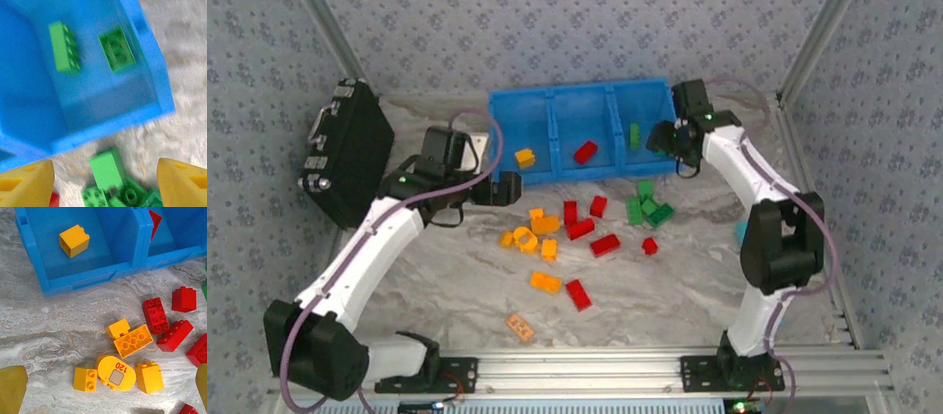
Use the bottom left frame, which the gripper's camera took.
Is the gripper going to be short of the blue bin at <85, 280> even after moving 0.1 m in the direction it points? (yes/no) Yes.
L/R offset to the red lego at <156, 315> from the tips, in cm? 8 cm right.
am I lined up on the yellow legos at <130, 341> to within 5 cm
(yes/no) No.
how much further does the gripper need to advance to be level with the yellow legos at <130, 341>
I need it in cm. 16 cm.
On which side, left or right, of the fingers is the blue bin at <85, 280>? Left.
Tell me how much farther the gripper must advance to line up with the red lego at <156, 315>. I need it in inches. 8 in.
